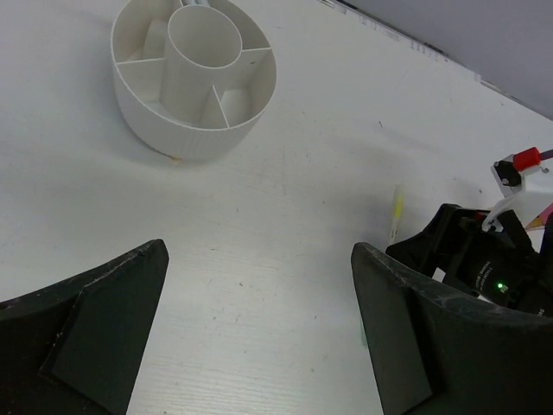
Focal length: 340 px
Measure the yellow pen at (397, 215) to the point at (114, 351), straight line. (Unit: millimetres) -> 422
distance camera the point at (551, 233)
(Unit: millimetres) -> 238
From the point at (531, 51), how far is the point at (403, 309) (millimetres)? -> 716
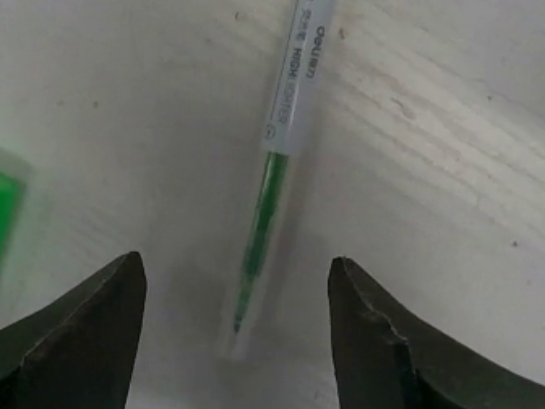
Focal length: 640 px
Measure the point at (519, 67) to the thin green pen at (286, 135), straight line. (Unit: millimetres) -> 58
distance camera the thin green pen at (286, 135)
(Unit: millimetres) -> 154
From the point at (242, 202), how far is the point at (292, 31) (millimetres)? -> 43
